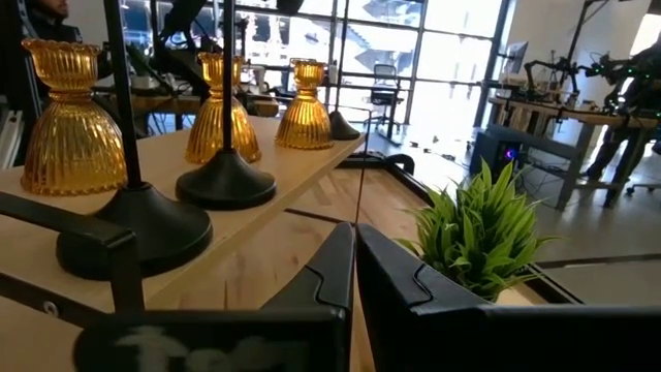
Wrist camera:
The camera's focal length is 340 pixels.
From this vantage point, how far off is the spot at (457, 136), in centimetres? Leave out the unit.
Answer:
481
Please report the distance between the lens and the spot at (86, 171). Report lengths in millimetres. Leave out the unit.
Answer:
216
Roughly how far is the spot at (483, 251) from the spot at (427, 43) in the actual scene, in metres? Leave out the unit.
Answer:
4.96
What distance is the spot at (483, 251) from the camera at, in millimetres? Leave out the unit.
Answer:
269
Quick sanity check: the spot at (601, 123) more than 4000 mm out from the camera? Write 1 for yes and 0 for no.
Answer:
0
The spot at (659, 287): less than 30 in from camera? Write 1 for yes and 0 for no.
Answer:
0
